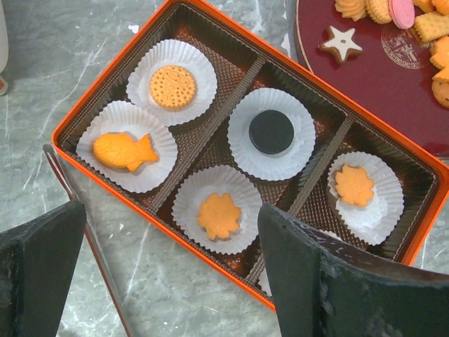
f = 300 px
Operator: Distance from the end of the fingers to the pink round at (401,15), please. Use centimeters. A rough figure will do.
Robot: 38 cm
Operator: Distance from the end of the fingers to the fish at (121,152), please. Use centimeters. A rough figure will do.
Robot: 16 cm
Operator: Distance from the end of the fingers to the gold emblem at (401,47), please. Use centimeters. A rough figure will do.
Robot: 38 cm
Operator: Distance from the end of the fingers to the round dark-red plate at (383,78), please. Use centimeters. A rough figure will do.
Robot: 34 cm
